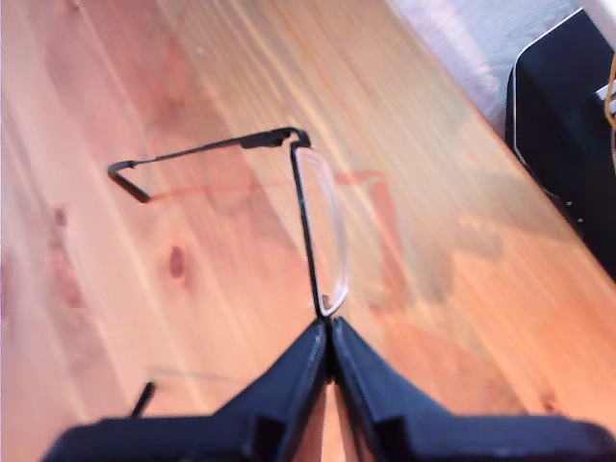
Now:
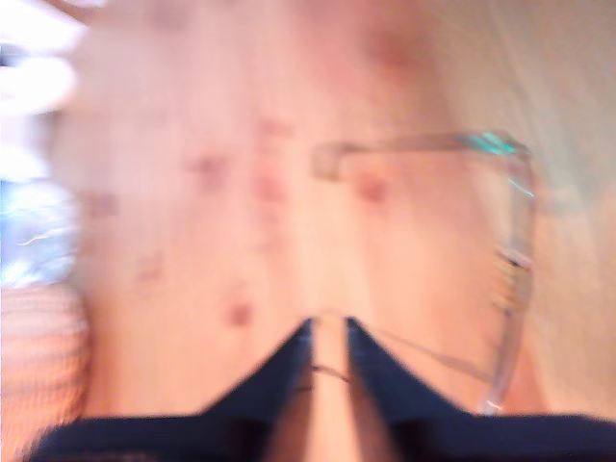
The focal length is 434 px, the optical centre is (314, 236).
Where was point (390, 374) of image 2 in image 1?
on the gripper
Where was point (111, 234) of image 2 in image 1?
out of view
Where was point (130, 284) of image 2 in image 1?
out of view
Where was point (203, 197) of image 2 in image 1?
out of view
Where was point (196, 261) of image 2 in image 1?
[7, 403]
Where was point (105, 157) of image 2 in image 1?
out of view
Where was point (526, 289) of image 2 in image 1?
hidden
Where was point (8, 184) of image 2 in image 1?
out of view
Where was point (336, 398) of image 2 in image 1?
out of view
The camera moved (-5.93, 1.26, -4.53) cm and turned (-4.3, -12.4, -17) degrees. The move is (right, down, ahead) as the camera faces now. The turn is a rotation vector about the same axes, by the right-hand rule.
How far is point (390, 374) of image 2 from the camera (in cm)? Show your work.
In image 1: it moves with the camera, so can't triangulate
Depth by eye ≈ 9.4 cm
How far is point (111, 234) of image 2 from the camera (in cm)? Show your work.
In image 1: out of view, so can't triangulate
Depth by eye ≈ 52.2 cm
